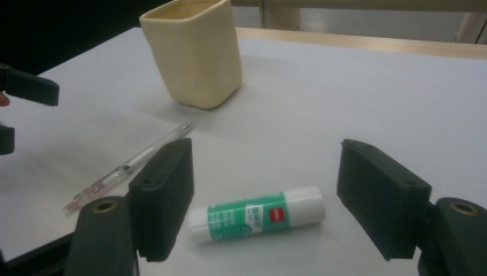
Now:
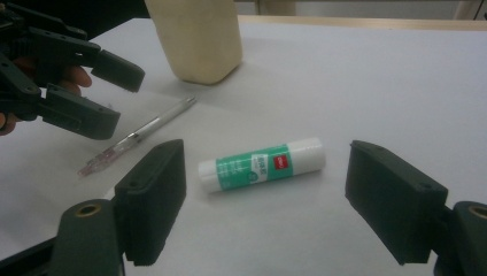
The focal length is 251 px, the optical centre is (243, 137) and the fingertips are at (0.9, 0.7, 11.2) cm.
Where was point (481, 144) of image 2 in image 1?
out of view
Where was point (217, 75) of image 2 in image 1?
[215, 100]
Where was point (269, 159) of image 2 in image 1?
[264, 211]
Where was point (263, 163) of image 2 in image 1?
[258, 216]
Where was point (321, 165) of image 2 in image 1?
[320, 217]
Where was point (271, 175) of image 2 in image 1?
[267, 227]
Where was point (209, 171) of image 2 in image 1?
[200, 222]
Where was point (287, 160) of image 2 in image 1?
[284, 213]
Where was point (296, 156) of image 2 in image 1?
[294, 208]
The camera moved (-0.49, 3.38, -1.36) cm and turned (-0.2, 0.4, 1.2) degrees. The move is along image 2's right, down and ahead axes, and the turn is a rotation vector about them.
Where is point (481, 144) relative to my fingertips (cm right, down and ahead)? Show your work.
In image 1: out of view, so can't triangulate
Estimated depth ≈ 19.3 cm
Right of the camera ≈ 18.6 cm
Down from the camera ≈ 0.5 cm
Offset = (right, down, depth) - fingertips = (18.6, 0.5, 19.3) - (0.9, 0.7, 11.2) = (17.7, -0.2, 8.1) cm
Would the fingertips close on that exact spot? no
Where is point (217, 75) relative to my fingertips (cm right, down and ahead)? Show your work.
In image 1: (215, 100)
Lens distortion: small
Without the rotation = (215, 100) rotated by (0.2, -0.4, -1.2) degrees = (212, 100)
Parallax in y = 100 - 75 = 25 px
Pixels from centre = 100 - 137 = -37 px
Depth = (focal length * move down - pixels from centre * move ahead) / parallax = (251 * 3.38 - (-37) * (-1.36)) / 25 = (848.38 - 50.32) / 25 = 798.06 / 25 = 31.9 cm
Right of the camera = (x - centre x) * depth / focal length = (217 - 243) * 31.9 / 251 = -3.3 cm
Down from the camera = (y - centre y) * depth / focal length = (75 - 137) * 31.9 / 251 = -7.9 cm
Offset = (right, down, depth) - fingertips = (-3.3, -7.9, 31.9) - (0.9, 0.7, 11.2) = (-4.2, -8.6, 20.7) cm
Would the fingertips close on that exact spot? no
